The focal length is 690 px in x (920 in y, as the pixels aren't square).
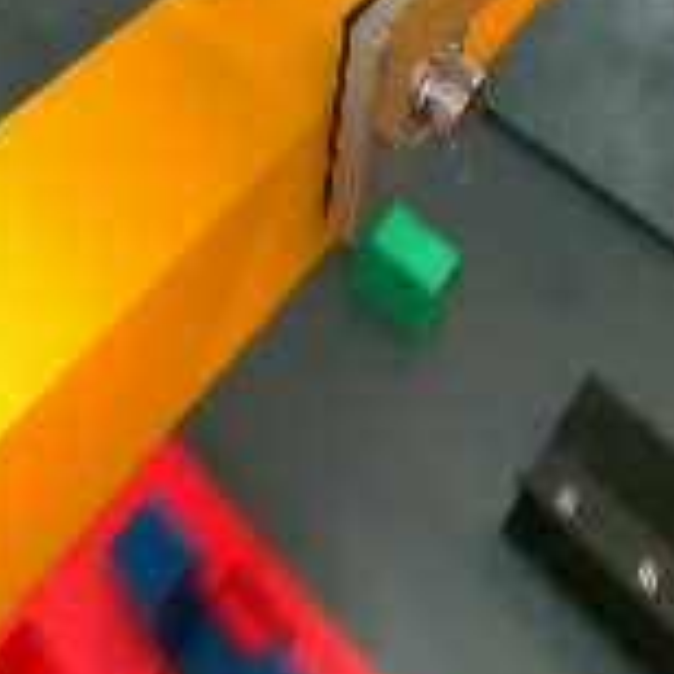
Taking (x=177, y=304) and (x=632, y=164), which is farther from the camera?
(x=632, y=164)

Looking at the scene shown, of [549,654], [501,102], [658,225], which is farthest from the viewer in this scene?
[501,102]

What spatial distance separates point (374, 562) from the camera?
1.370ft

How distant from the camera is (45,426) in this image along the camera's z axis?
0.102 metres

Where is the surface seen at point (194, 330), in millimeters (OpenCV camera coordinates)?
(-27, -1, 127)

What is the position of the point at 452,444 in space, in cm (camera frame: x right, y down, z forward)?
(7.2, 5.0, 45.7)

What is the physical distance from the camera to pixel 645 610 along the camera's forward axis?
0.382m

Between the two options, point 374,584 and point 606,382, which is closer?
point 374,584

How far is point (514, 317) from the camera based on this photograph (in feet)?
1.660

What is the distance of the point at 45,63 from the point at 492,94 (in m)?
0.362

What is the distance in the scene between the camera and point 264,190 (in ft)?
0.410

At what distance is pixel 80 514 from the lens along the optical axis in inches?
4.85

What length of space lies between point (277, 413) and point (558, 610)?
183mm

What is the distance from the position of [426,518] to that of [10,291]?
358 millimetres

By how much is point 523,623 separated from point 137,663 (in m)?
0.218

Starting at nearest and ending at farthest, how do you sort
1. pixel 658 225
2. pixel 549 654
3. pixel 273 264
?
pixel 273 264
pixel 549 654
pixel 658 225

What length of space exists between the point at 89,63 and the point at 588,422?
0.388 metres

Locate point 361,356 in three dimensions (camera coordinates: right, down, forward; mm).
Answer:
(15, 9, 476)

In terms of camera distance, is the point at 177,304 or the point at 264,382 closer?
the point at 177,304

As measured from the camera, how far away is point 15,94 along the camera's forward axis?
412 mm

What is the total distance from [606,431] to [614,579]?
0.081m

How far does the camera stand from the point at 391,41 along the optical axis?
11.6cm

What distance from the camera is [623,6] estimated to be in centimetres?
53.6
